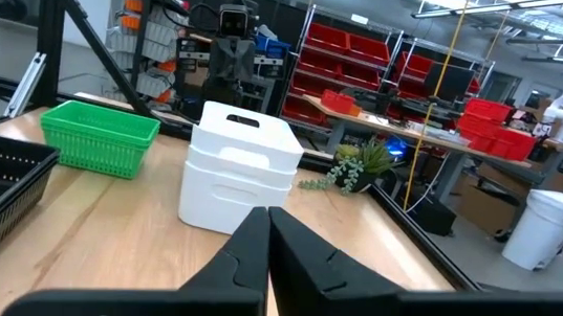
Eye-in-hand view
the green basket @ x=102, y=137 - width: 0.139m
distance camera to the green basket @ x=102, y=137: 0.457m
